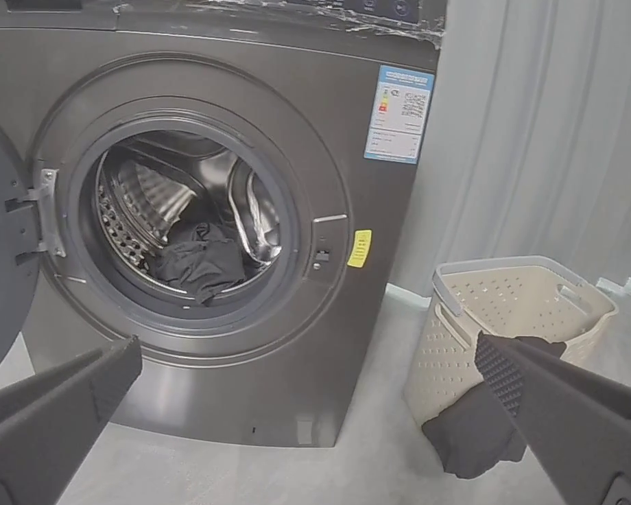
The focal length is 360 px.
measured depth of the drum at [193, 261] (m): 0.594
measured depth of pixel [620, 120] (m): 0.955
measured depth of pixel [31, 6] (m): 0.280
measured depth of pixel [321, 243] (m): 0.470
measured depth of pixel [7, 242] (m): 0.361
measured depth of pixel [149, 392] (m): 0.590
